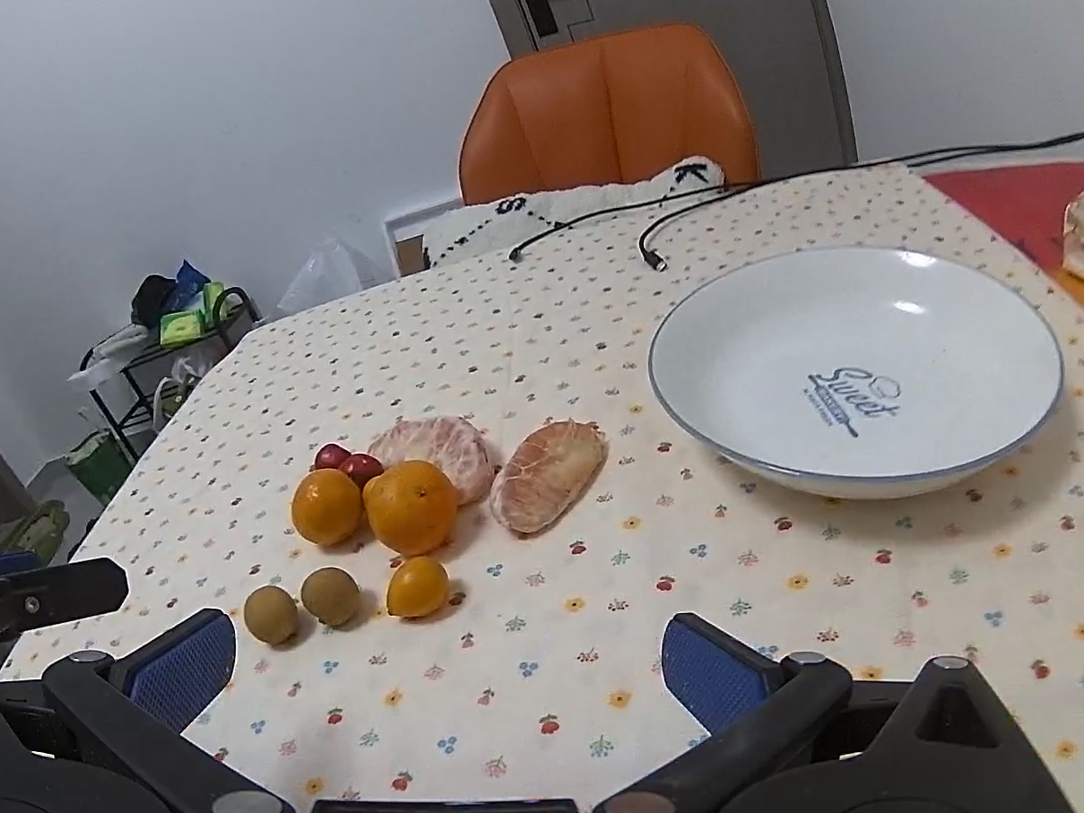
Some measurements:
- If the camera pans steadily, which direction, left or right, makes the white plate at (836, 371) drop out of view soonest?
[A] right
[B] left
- [B]
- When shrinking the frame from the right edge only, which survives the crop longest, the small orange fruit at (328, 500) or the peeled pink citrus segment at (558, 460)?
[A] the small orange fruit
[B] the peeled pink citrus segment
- [A]
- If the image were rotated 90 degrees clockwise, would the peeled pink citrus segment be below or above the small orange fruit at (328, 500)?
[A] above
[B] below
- [B]
